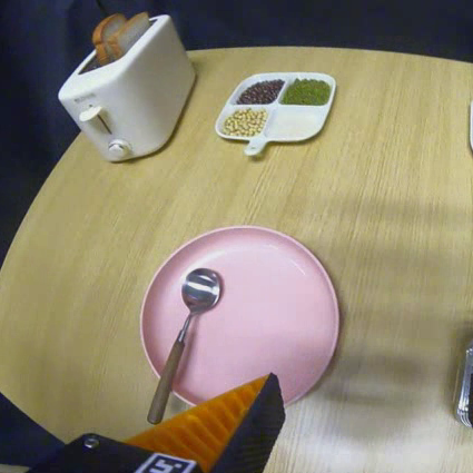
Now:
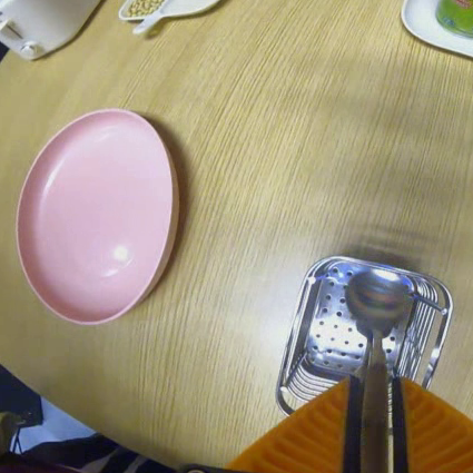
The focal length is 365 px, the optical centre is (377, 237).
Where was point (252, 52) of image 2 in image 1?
[362, 183]
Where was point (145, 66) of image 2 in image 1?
[261, 188]
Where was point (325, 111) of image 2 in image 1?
[436, 233]
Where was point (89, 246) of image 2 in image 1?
[231, 348]
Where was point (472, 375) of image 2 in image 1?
out of view
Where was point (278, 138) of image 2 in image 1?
[406, 253]
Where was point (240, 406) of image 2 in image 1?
[403, 472]
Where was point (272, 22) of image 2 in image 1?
[369, 156]
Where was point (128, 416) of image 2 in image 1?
out of view
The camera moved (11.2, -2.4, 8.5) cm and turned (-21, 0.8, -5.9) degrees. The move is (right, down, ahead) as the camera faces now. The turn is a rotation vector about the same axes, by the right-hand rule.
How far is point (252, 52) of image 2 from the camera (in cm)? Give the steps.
Match in image 1: (362, 183)
Lens distortion: too large to triangulate
Depth: about 29.4 cm
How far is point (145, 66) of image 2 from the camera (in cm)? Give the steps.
Match in image 1: (261, 188)
Lens distortion: too large to triangulate
Depth: about 29.0 cm
